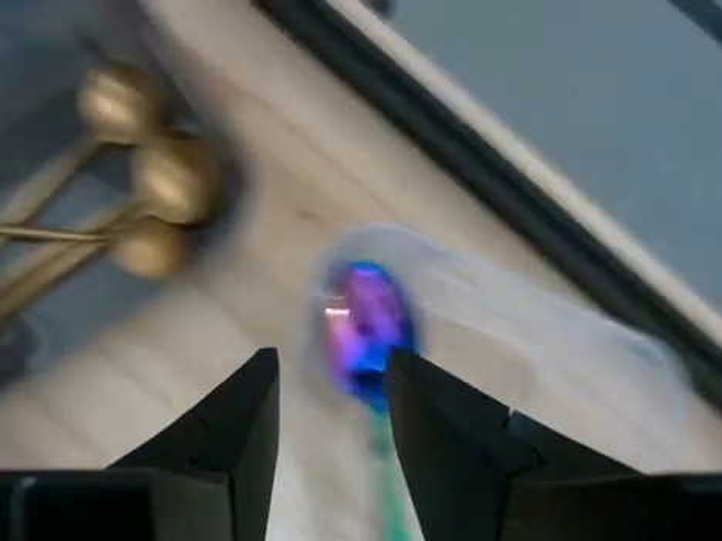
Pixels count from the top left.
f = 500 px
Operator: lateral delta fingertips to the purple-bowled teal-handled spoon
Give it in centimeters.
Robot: Right: 2.3 centimeters
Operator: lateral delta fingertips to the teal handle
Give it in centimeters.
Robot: Right: 4.2 centimeters
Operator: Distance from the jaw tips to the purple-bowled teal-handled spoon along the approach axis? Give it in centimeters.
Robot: 10.0 centimeters
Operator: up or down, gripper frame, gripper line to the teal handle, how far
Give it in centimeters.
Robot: Down: 15.0 centimeters
